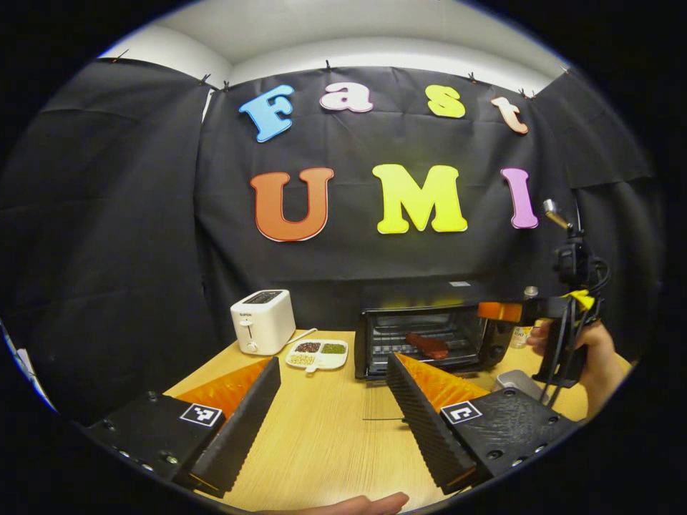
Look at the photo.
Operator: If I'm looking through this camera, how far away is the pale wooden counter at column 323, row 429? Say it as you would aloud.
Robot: twenty-seven centimetres
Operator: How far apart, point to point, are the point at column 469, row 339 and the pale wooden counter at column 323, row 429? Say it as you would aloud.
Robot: thirty-nine centimetres
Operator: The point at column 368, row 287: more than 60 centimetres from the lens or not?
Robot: yes
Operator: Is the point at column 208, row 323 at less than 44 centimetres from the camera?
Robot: no
